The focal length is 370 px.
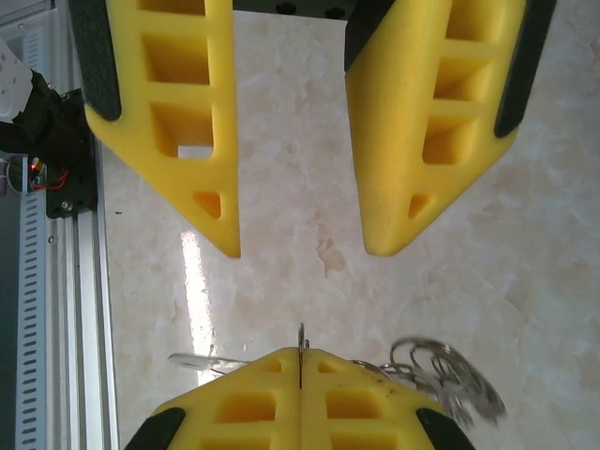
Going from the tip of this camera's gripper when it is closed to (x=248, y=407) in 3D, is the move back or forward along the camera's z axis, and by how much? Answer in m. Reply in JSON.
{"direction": "back", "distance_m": 0.021}

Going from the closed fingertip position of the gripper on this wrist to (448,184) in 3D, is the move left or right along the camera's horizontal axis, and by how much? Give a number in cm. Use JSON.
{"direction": "right", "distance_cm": 3.1}

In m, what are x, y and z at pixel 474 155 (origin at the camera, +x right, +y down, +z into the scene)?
(0.037, -0.016, 0.077)

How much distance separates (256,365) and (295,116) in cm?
43.6

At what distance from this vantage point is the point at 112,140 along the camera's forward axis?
0.216ft

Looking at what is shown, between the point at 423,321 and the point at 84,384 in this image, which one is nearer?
the point at 423,321

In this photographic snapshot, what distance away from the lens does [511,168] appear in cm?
41.1

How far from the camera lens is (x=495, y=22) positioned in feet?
0.229

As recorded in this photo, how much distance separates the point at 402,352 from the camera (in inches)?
14.91

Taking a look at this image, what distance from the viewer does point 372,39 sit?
9.4 centimetres

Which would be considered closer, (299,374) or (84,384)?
(299,374)

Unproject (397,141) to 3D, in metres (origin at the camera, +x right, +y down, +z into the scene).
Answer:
(0.020, -0.019, 0.078)

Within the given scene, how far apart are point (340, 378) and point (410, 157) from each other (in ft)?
0.154

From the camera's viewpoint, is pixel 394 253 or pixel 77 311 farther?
pixel 77 311

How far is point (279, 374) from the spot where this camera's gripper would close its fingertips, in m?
0.018

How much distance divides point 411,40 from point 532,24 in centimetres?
2.3

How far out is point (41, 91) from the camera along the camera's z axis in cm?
41.9

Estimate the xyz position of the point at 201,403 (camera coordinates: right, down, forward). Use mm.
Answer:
(-18, 31, 65)

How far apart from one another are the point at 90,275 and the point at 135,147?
0.473 m

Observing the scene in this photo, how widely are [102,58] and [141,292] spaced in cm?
43.3

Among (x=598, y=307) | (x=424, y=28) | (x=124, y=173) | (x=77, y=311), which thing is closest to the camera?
(x=424, y=28)

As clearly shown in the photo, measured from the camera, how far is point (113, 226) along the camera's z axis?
0.482 m

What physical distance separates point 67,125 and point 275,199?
0.304 meters

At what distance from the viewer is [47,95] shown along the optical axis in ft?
1.422

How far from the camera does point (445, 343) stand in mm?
374

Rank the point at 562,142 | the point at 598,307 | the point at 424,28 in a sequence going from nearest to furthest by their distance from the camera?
the point at 424,28 → the point at 598,307 → the point at 562,142

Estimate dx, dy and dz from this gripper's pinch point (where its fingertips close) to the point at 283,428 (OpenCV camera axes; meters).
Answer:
(-0.003, -0.004, -0.035)
